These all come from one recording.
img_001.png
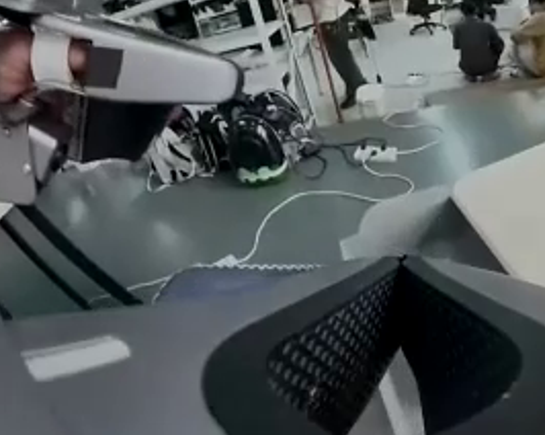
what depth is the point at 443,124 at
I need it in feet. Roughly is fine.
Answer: 5
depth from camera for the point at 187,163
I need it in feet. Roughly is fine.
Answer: 7
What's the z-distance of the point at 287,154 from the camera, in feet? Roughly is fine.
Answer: 6
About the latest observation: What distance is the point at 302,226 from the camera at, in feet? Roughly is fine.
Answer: 5
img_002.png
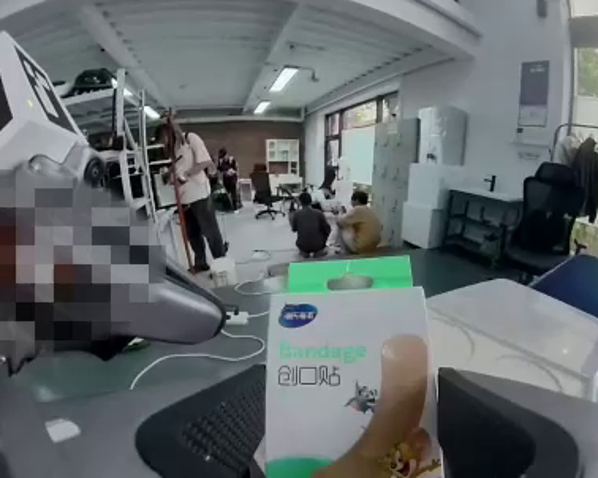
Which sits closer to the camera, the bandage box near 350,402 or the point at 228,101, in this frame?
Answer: bandage box near 350,402
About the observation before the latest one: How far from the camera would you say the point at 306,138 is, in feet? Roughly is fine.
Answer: 6
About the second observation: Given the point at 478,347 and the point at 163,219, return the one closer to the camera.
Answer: point at 478,347
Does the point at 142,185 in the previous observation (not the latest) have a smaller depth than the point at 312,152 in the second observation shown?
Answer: yes
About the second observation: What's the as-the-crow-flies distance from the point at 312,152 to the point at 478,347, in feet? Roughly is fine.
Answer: 18
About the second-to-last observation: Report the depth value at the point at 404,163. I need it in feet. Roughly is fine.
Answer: 5
